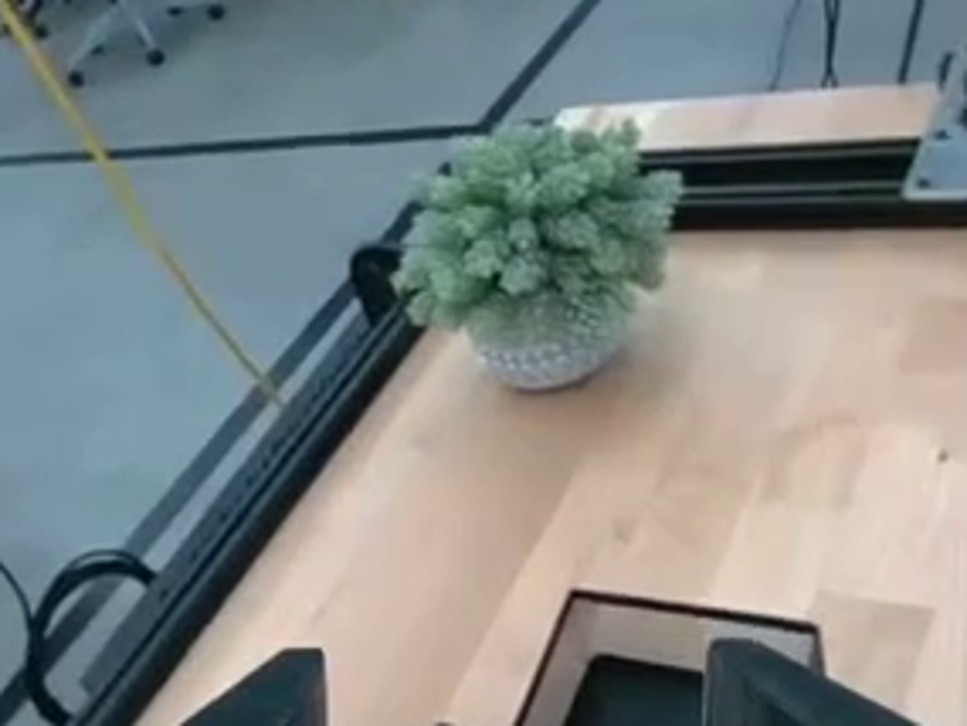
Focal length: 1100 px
**width check, the green spiky plant vs 80 mm: is it wider
A) No
B) Yes**
B

